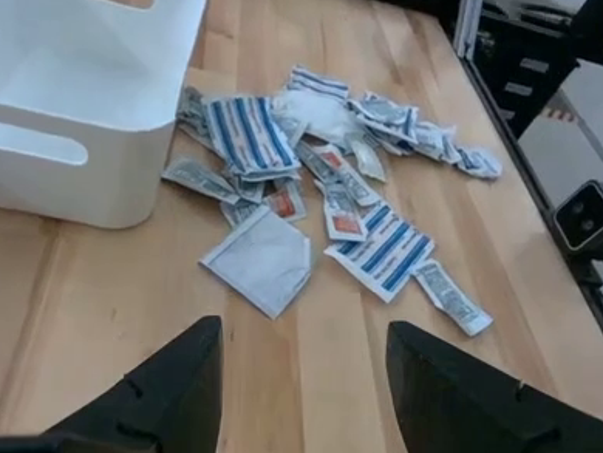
Is the white packet near column 449, row 297's pixel x-coordinate less than half the image width?
(A) no
(B) yes
Answer:
A
If I put my fingers on the right side of the white packet near column 449, row 297, from the camera's view, are they between the white packet near column 449, row 297 and the blue-striped packet near column 252, row 146?
(A) no
(B) yes
Answer:
A
After applying np.flipud to the image, which would appear higher, the blue-striped packet near column 252, row 146 or the white packet near column 449, row 297?
(A) the blue-striped packet
(B) the white packet
Answer:
B
